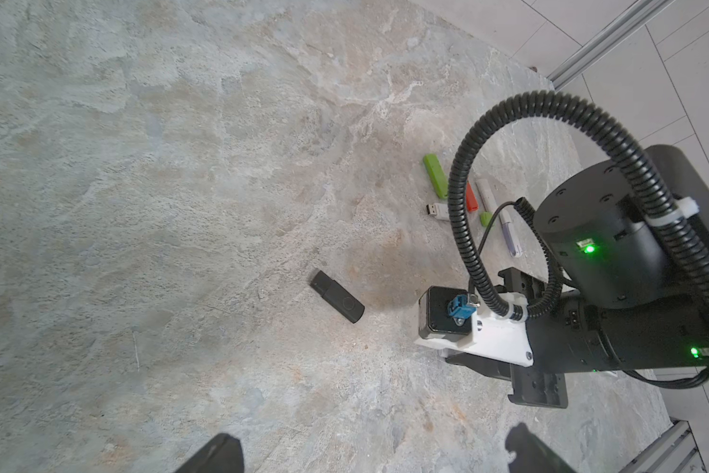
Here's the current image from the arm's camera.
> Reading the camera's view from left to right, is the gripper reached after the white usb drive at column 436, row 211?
no
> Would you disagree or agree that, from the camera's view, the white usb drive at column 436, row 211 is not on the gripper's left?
agree
